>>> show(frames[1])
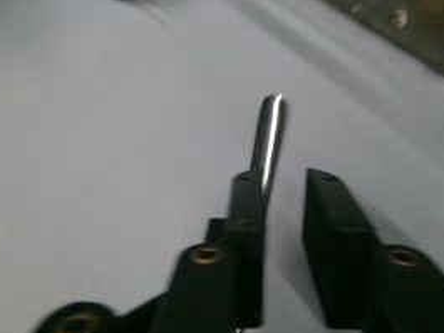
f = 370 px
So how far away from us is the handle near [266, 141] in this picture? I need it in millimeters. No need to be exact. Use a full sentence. From the viewpoint of this photo, the handle near [266, 141] is 140 millimeters away.
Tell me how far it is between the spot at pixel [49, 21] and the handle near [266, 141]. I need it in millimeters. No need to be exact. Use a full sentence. Measured in 3D, the distance from the spot at pixel [49, 21] to the handle near [266, 141] is 150 millimeters.
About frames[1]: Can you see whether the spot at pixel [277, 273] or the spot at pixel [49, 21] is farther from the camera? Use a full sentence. Of the spot at pixel [277, 273] and the spot at pixel [49, 21], the more distant from the viewpoint is the spot at pixel [49, 21].
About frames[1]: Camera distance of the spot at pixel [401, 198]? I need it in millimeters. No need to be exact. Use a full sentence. The distance between the camera and the spot at pixel [401, 198] comes out to 118 millimeters.
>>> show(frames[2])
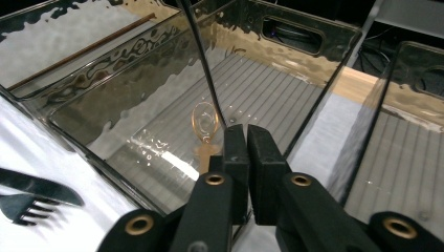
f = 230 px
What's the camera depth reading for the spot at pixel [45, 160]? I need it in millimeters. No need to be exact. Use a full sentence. In this image, the depth of the spot at pixel [45, 160] is roughly 224 millimeters.
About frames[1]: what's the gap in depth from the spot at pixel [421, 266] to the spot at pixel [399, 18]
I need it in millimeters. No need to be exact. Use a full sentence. Depth-wise, the spot at pixel [399, 18] exceeds the spot at pixel [421, 266] by 74 millimeters.
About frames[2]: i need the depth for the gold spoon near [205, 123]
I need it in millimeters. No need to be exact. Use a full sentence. The z-distance from the camera to the gold spoon near [205, 123] is 251 millimeters.
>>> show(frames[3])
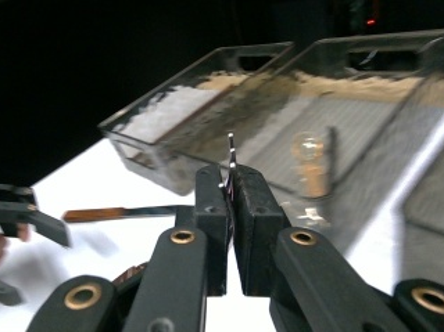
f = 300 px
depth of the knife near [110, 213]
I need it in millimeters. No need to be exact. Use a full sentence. The camera is separated from the knife near [110, 213] by 354 millimeters.
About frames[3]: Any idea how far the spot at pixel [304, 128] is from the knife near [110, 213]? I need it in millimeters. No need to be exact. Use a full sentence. In the real scene, the spot at pixel [304, 128] and the knife near [110, 213] are separated by 262 millimeters, point to point.
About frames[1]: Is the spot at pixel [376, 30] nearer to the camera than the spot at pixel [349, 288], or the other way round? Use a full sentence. The spot at pixel [349, 288] and the spot at pixel [376, 30] differ in depth, and the closer of them is the spot at pixel [349, 288].
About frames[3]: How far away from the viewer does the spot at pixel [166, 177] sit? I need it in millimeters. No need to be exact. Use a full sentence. The spot at pixel [166, 177] lies at roughly 347 millimeters from the camera.
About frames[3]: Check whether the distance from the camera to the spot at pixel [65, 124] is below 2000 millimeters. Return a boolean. true
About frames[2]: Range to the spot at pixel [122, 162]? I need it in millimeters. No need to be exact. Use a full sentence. Measured from the camera, the spot at pixel [122, 162] is 223 millimeters away.
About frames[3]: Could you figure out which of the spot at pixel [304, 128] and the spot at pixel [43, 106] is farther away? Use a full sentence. Ranking the spot at pixel [304, 128] and the spot at pixel [43, 106] by depth, the farther comes out as the spot at pixel [43, 106].
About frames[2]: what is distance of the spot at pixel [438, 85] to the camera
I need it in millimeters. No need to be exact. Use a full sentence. Relative to the camera, the spot at pixel [438, 85] sits at a depth of 233 millimeters.
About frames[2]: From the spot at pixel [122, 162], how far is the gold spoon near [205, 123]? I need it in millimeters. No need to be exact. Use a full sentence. The straight-line distance between the spot at pixel [122, 162] and the gold spoon near [205, 123] is 92 millimeters.
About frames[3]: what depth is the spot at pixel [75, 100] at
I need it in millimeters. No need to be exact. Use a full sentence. Judging by eye, the spot at pixel [75, 100] is 1031 millimeters from the camera.
